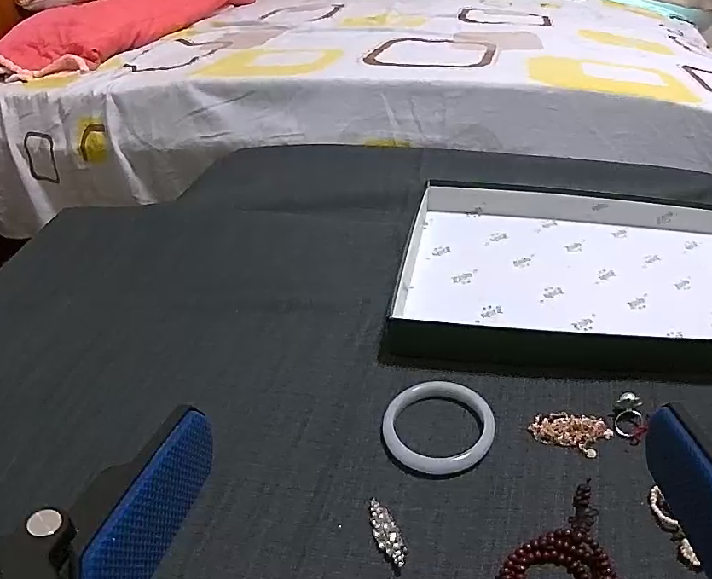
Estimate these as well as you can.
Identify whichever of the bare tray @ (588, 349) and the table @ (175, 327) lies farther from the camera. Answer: table
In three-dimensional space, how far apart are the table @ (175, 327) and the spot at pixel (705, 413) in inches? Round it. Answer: 16
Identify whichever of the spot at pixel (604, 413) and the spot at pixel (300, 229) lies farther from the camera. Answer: spot at pixel (300, 229)
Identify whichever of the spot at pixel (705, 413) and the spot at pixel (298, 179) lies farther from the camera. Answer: spot at pixel (298, 179)
